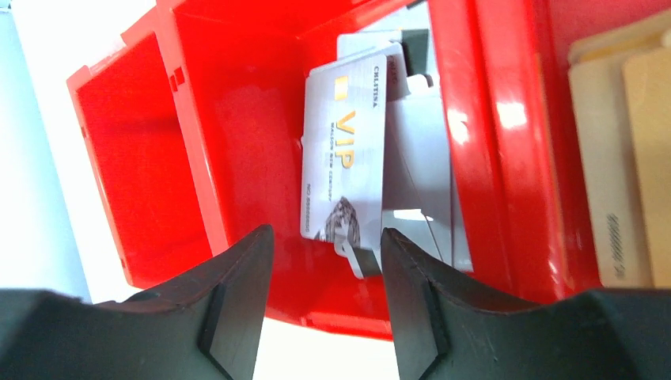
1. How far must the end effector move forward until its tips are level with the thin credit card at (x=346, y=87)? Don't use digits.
six centimetres
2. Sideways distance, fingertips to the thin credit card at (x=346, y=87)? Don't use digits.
right by one centimetre
